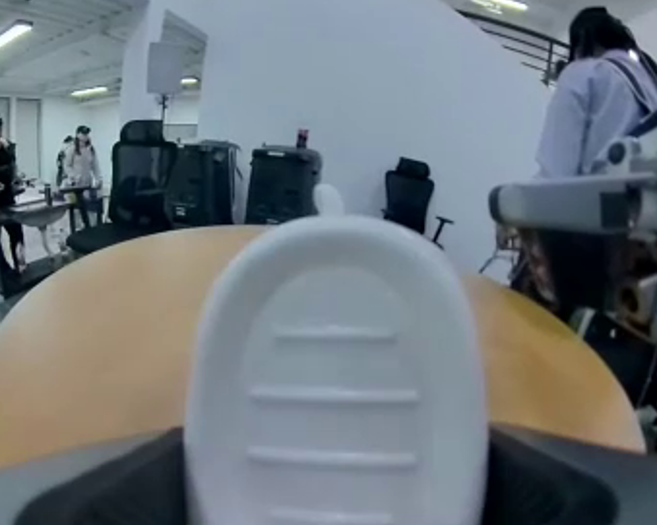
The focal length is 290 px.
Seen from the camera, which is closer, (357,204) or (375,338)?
(375,338)

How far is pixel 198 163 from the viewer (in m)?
2.323

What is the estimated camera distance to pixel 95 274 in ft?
1.305

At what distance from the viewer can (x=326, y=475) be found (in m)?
0.062

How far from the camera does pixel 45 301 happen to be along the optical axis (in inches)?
11.71

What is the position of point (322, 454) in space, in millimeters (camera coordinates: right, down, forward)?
(-1, 48, 64)

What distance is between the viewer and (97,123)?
3780 millimetres

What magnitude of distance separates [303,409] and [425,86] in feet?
9.932

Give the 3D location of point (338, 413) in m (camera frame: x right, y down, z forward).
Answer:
(0.003, 0.038, 0.068)

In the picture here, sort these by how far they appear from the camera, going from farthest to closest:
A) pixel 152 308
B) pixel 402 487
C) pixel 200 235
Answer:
pixel 200 235, pixel 152 308, pixel 402 487

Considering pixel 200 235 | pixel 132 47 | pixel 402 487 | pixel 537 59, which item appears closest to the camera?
pixel 402 487

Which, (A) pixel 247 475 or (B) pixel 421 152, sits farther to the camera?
(B) pixel 421 152

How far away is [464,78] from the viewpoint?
7.767ft

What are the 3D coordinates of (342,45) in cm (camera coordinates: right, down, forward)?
(14.4, -206.6, 246.6)

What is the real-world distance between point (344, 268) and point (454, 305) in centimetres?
3.0

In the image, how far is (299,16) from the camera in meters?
2.455

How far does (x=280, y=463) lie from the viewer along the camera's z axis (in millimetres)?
63

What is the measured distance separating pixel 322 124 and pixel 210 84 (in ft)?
4.428

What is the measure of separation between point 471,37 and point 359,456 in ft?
11.150

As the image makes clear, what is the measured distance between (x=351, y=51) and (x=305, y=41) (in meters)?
0.468

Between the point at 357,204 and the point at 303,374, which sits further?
the point at 357,204

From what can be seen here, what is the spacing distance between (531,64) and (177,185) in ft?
12.670

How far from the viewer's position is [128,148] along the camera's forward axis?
1.644 metres
